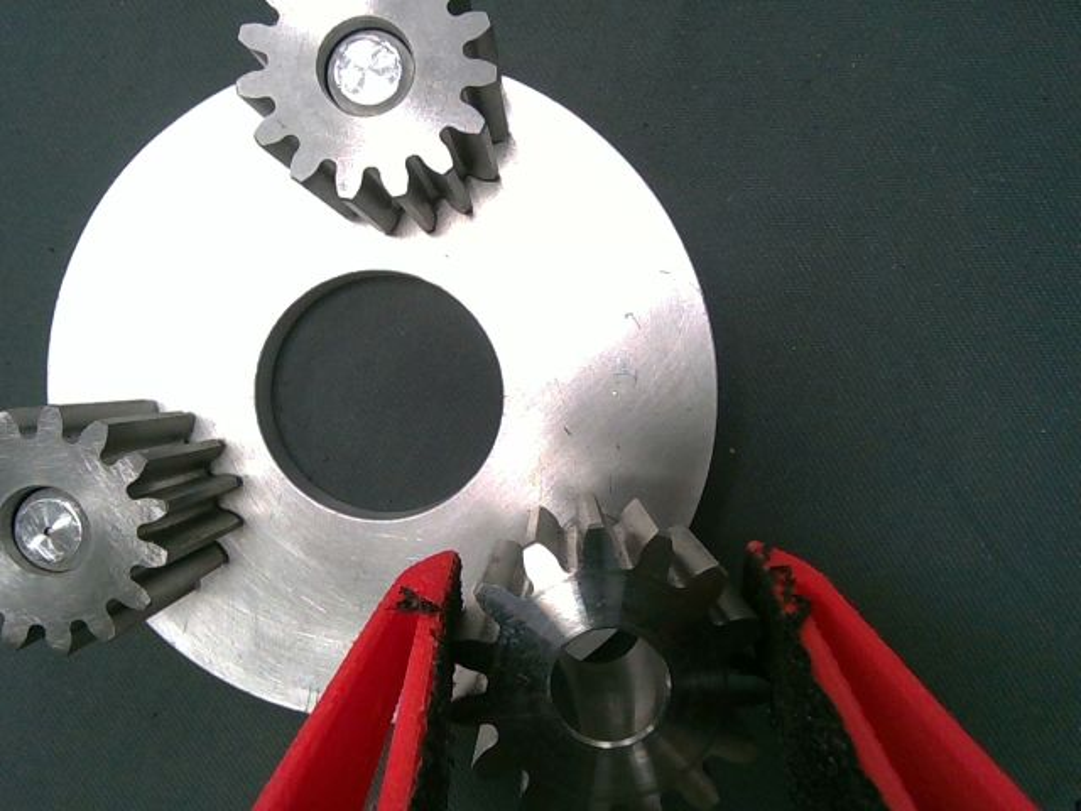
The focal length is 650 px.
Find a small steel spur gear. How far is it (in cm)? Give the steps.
Position in the image: (377, 93)
Endpoints: (264, 115), (505, 115)
Size in pixels = 505 - 264 = 241 px
Physical size ≈ 4.0 cm
Distance from the camera = focal length · physical size / size in pixels = 650 · 4.0 / 241 = 10.8 cm
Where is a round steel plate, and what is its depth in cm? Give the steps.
Position in the image: (568, 262)
Endpoints: (199, 433), (659, 205)
Size in pixels = √((659 - 199)² + (433 - 205)²) = 513 px
Physical size ≈ 10.5 cm
Distance from the camera = focal length · physical size / size in pixels = 650 · 10.5 / 513 = 13.3 cm
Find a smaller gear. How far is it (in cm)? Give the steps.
Position in the image: (114, 519)
Endpoints: (119, 402), (119, 631)
Size in pixels = 631 - 402 = 229 px
Physical size ≈ 4.1 cm
Distance from the camera = focal length · physical size / size in pixels = 650 · 4.1 / 229 = 11.6 cm
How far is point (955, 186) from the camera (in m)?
0.14
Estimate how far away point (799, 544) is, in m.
0.14
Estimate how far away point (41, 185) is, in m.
0.14
